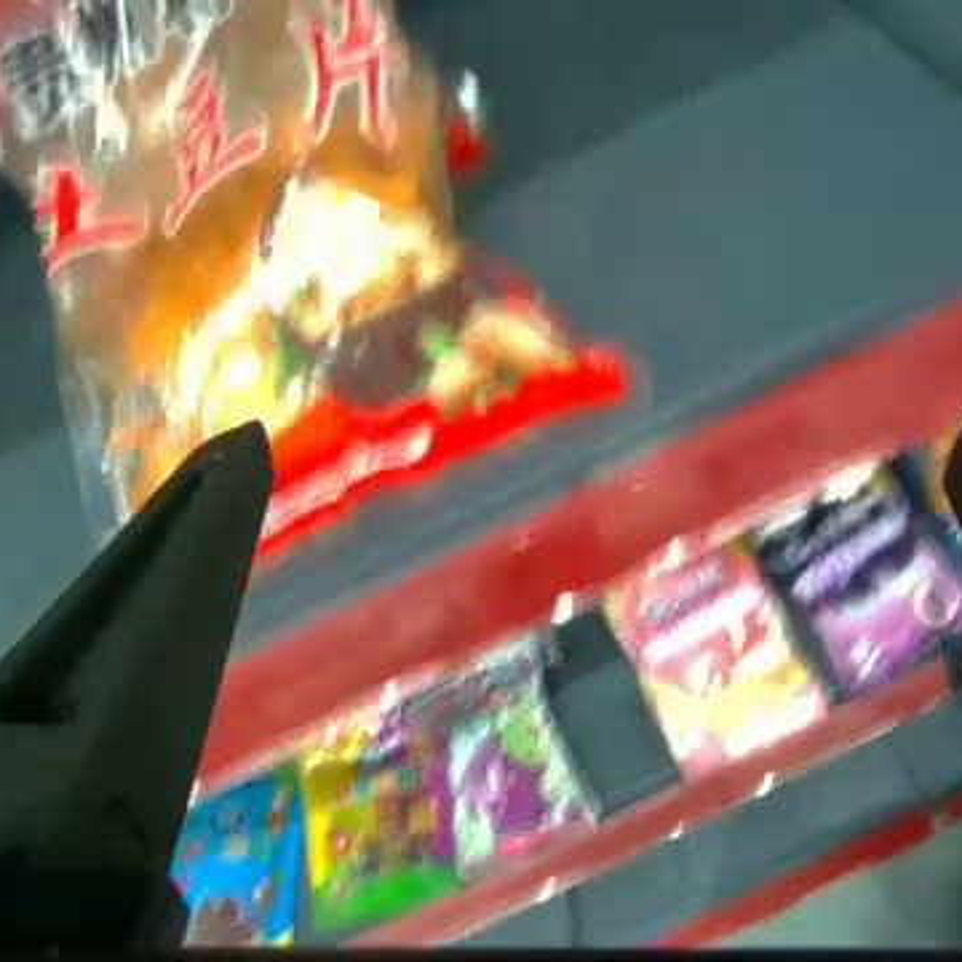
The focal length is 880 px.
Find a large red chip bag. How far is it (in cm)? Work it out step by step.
Location: (215, 129)
Edges: (57, 305), (441, 137)
Apparent span = sqrt((441 - 57)**2 + (305 - 137)**2) = 419 px
Actual span ~ 13.9 cm
Distance = focal length * actual span / apparent span = 880 * 13.9 / 419 = 29.2 cm
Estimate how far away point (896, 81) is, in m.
0.324
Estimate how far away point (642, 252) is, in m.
0.315
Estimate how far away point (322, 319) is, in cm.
26.1
